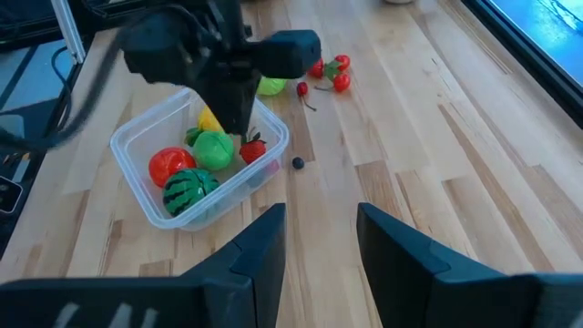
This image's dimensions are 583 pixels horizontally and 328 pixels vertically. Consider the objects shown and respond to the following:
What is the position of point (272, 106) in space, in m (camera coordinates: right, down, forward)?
(-0.036, -0.091, 0.453)

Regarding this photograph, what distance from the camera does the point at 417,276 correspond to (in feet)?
0.207

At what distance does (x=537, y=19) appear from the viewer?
0.475 m

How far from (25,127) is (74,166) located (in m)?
0.160

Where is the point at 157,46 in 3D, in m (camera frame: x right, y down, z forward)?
(-0.097, -0.083, 0.205)

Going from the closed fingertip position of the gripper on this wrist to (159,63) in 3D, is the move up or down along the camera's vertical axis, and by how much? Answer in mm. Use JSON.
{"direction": "up", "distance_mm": 93}

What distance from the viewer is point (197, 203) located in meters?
0.298

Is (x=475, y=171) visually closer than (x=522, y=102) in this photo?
Yes

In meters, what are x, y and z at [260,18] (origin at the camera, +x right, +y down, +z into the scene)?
(-0.073, -0.303, 0.605)

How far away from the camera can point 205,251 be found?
337 mm

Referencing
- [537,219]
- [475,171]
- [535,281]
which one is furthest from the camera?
[475,171]

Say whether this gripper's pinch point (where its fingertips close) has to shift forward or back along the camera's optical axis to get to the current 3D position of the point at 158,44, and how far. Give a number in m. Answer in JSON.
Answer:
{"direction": "forward", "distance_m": 0.096}

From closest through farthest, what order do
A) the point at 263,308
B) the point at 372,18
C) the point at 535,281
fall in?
1. the point at 535,281
2. the point at 263,308
3. the point at 372,18

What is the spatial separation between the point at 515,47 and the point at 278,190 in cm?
42.9

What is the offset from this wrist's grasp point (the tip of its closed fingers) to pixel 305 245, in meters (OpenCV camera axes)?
(-0.001, 0.069, 0.217)

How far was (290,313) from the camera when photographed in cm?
28.9

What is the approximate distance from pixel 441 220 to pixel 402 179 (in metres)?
0.062

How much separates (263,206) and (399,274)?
296mm

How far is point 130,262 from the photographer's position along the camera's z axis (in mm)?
340

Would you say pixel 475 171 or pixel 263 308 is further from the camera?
pixel 475 171

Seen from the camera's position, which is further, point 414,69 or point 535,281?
point 414,69

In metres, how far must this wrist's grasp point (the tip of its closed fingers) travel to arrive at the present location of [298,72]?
0.162

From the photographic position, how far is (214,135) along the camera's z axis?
1.193 feet

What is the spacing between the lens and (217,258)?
0.217 feet

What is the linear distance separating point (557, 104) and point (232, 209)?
0.449 m

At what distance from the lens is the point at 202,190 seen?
1.056 feet
